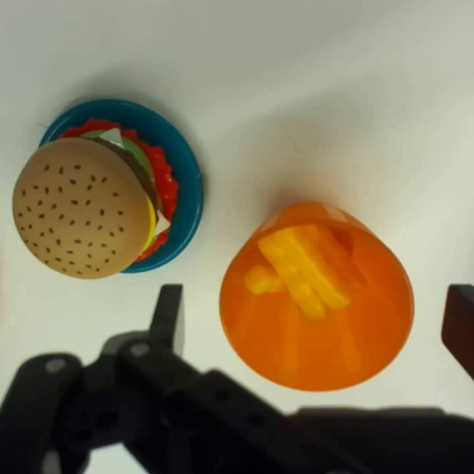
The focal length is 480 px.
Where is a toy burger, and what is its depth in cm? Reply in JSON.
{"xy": [106, 203], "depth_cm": 21.2}
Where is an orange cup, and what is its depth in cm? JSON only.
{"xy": [325, 353], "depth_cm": 22.3}
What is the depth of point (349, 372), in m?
0.211
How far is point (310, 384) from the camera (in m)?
0.214
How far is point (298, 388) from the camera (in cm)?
21.4
